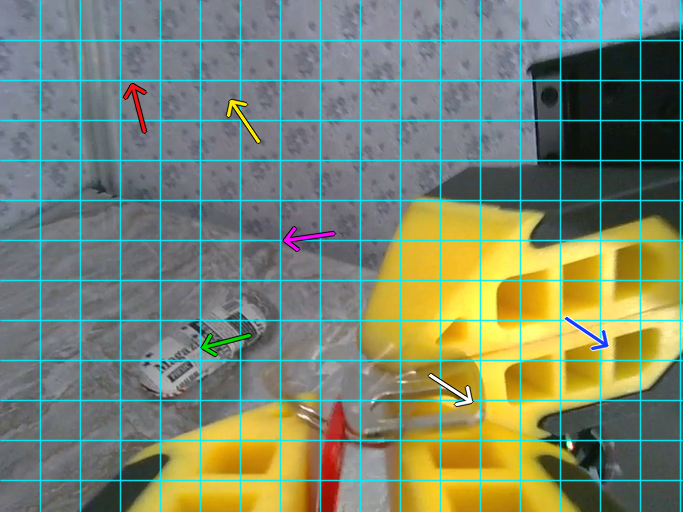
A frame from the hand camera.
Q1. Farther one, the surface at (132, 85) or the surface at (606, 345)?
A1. The surface at (132, 85) is further.

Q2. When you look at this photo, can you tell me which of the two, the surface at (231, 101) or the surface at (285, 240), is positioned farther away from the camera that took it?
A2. The surface at (285, 240) sits farther back.

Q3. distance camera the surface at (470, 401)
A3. About 73 mm.

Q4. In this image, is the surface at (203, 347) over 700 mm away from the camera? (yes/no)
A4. no

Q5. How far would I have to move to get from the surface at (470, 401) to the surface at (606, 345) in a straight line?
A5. 34 mm

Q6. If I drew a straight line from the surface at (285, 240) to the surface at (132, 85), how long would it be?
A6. It comes to 376 mm.

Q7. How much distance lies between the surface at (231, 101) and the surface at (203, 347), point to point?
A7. My estimate is 427 mm.

